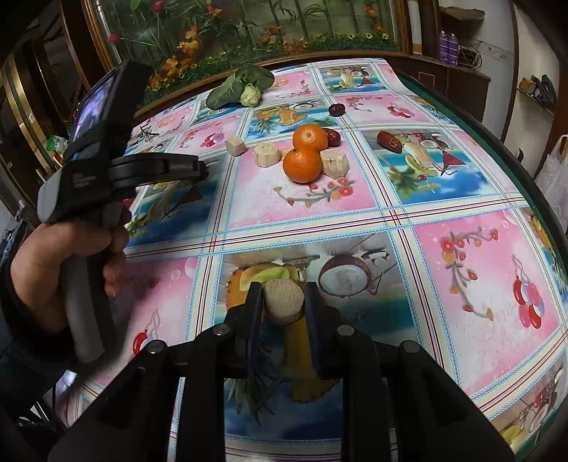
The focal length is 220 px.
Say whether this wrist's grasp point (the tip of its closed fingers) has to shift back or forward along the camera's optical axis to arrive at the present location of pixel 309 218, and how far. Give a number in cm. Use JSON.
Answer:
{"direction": "forward", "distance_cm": 3.1}

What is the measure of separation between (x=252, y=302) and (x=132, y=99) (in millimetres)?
144

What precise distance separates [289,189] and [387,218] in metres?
0.084

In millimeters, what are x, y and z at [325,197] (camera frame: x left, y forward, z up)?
(-35, 171, 30)

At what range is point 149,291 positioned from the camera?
0.490 ft

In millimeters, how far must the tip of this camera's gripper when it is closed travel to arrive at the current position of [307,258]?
29

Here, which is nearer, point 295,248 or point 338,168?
point 295,248

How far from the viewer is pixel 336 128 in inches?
9.32

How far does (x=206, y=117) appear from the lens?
37.9 centimetres

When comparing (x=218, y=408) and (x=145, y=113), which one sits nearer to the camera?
(x=218, y=408)

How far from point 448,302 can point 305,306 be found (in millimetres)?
88

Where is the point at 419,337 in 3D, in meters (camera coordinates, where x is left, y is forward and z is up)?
(-0.075, 0.092, -0.056)

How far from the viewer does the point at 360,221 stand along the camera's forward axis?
0.149 m

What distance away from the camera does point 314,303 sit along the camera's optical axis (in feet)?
0.311

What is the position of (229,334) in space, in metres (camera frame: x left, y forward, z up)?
(0.019, 0.072, -0.036)

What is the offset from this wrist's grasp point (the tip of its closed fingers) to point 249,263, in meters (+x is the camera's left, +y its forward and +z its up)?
(0.023, 0.018, 0.017)

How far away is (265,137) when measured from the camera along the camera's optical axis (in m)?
0.253

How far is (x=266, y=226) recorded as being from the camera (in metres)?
0.164

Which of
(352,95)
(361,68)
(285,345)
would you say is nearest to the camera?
(285,345)

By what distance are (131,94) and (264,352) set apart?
178 millimetres

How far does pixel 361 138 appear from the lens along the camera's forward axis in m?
0.214

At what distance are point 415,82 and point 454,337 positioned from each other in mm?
491

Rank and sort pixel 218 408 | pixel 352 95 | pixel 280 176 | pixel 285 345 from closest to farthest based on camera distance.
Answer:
pixel 218 408 < pixel 285 345 < pixel 280 176 < pixel 352 95

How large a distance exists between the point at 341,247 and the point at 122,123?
16.3 cm

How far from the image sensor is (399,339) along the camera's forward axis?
3.75 inches

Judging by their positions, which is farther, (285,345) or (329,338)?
(285,345)

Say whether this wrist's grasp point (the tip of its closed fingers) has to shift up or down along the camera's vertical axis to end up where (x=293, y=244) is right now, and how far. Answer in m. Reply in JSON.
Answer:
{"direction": "up", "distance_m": 0.030}
